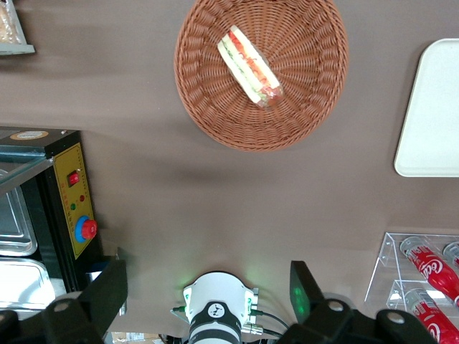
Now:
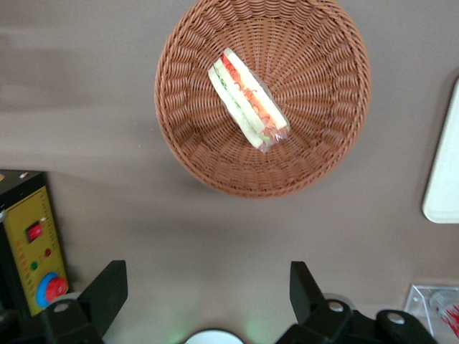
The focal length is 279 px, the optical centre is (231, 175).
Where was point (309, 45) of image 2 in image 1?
[300, 23]
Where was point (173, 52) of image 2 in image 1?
[190, 28]
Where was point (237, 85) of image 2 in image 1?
[241, 55]
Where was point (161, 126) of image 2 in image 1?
[179, 89]
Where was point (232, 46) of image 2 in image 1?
[237, 24]
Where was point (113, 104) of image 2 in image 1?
[138, 72]
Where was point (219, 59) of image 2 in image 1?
[226, 34]
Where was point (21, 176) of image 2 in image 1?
[62, 132]
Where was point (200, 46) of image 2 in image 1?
[211, 23]
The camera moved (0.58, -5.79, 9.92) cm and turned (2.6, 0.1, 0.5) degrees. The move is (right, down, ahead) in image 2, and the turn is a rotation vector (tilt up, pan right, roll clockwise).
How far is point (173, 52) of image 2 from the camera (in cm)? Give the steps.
Match in image 1: (190, 28)
Lens distortion: small
Without the rotation = (190, 28) rotated by (-2.6, -0.1, -0.5) degrees = (189, 44)
Parallax in x = 189 − 173 = 16 px
Pixels from centre = 189 − 231 = -42 px
Depth = (focal length × move right − pixels from centre × move ahead) / parallax = (279 × 0.58 − (-42) × 9.92) / 16 = (161.82 − (-416.64)) / 16 = 578.46 / 16 = 36.2 cm
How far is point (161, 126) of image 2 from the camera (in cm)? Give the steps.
Match in image 1: (179, 89)
Lens distortion: small
Without the rotation = (179, 89) rotated by (-2.6, -0.1, -0.5) degrees = (178, 103)
Parallax in y = 103 − 126 = -23 px
Pixels from centre = 103 − 175 = -72 px
Depth = (focal length × move down − pixels from centre × move ahead) / parallax = (279 × (-5.79) − (-72) × 9.92) / (-23) = (-1615.41 − (-714.24)) / (-23) = -901.17 / (-23) = 39.2 cm
